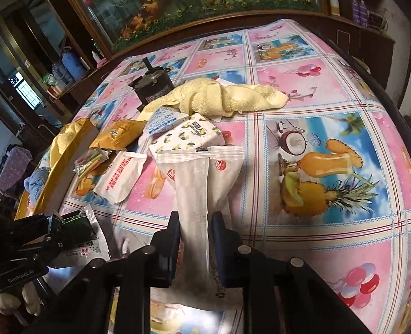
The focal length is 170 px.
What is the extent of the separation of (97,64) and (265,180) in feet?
5.733

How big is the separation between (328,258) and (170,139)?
7.50 inches

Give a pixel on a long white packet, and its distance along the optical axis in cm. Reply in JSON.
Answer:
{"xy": [201, 183], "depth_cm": 11.8}

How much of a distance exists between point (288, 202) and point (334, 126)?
0.353ft

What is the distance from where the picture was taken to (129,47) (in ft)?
3.606

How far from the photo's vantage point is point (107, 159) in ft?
0.797

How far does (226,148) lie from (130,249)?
135 mm

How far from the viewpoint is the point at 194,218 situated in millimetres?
106

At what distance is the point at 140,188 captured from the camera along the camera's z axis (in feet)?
0.628

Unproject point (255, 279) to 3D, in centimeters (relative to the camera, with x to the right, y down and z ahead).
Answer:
(2.0, 4.4, 5.7)

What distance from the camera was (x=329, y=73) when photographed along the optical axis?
0.626ft

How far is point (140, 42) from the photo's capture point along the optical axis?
41.72 inches

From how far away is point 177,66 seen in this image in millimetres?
377

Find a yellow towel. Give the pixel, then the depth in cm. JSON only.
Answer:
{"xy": [221, 95], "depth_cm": 18.3}

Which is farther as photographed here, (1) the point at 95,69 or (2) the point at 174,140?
(1) the point at 95,69

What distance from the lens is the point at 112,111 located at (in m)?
0.347

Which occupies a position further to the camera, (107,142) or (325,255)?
(107,142)

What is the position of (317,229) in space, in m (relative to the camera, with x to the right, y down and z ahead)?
(0.091, 0.049, 0.113)

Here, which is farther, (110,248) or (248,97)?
(248,97)
